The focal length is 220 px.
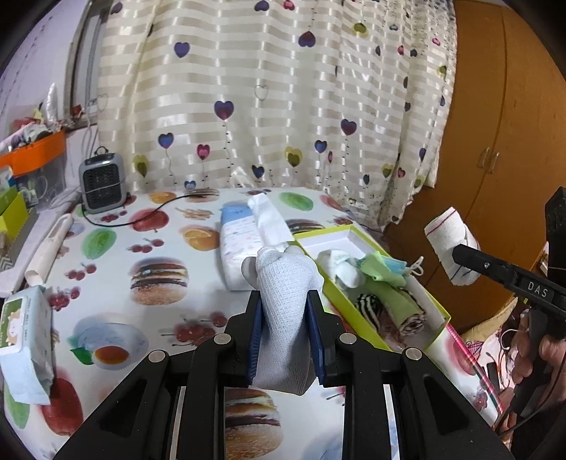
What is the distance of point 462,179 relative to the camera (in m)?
0.697

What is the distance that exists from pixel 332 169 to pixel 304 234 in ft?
1.718

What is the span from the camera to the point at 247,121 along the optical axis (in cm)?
59.1

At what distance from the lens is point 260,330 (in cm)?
9.7

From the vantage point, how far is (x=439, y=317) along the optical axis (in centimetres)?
25.8

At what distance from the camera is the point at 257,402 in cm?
18.0

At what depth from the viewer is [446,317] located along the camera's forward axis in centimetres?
26.8

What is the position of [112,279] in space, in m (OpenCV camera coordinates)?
(-0.264, 0.061, 0.259)

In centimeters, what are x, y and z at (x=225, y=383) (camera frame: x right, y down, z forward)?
(-2.1, 5.2, 6.5)

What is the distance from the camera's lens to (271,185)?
2.433 feet

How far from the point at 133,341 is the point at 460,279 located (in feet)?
1.201

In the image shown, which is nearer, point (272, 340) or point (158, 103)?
point (272, 340)

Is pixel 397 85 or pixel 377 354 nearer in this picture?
pixel 377 354

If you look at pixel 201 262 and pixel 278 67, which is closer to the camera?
pixel 201 262

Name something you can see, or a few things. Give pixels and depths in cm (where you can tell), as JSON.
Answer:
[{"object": "desk", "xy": [117, 283], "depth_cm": 25.7}, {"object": "green box", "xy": [368, 336]}, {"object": "small fan heater", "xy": [101, 184], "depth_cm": 35.4}, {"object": "striped curtain", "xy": [269, 92], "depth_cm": 54.3}, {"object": "grey sock", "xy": [283, 304], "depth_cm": 10.2}]

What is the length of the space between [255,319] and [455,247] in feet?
0.599

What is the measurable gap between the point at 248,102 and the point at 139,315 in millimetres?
606

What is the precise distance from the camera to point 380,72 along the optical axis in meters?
0.590
